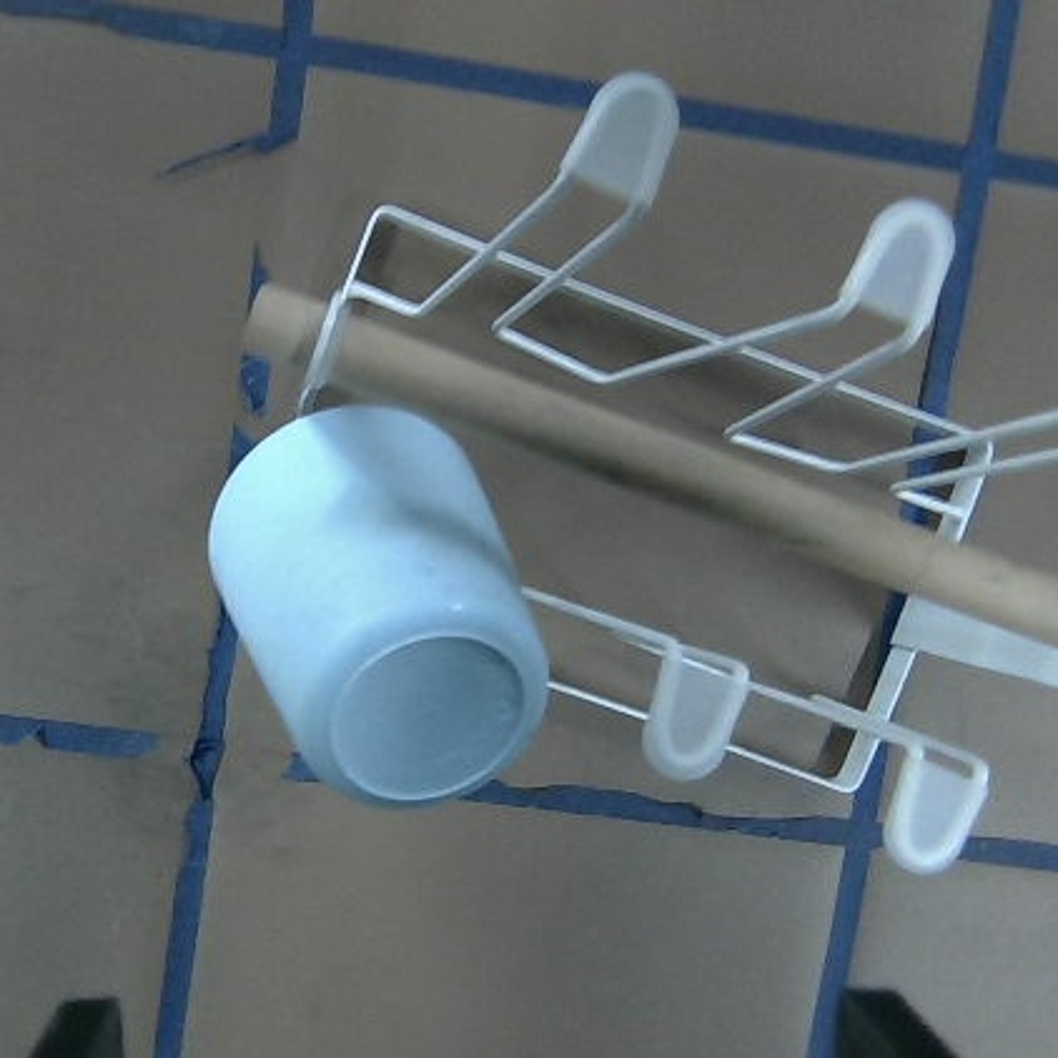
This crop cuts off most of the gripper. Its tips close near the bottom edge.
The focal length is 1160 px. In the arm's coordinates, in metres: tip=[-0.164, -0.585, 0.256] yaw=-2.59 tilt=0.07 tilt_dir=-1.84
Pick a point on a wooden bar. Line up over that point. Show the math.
Wooden bar: pixel (708, 492)
Going straight down, the gripper lands at: (386, 737)
Error right in the image ≈ 0.057 m
Error up in the image ≈ 0.076 m
Image right, in the arm's axes = (cos(yaw), sin(yaw)) = (cos(-2.59), sin(-2.59)) = (-0.852, -0.524)
Image up, in the arm's axes = (-sin(yaw), cos(yaw)) = (0.524, -0.852)
Move = error right · image right + error up · image up = 0.057 · (-0.852, -0.524) + 0.076 · (0.524, -0.852) = (-0.009, -0.095) m
Goal = tip + move = (-0.164, -0.585) + (-0.009, -0.095) = (-0.173, -0.680) m
Length of the move = √((-0.009)² + (-0.095)²) = 0.095 m
Lined up before the move (within 0.02 m)? 0.095 ≥ 0.02, so no
